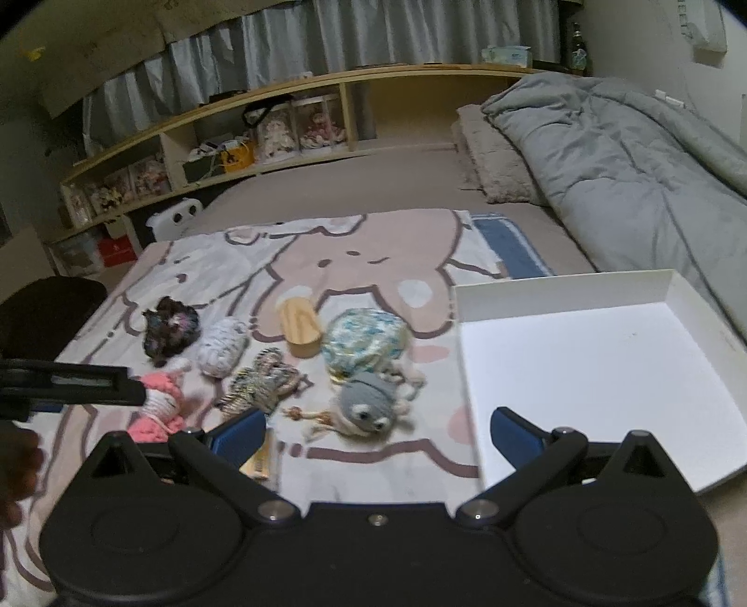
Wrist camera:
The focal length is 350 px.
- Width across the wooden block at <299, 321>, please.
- I'd put it at 1.7 in.
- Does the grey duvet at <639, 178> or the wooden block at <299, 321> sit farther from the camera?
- It's the grey duvet.
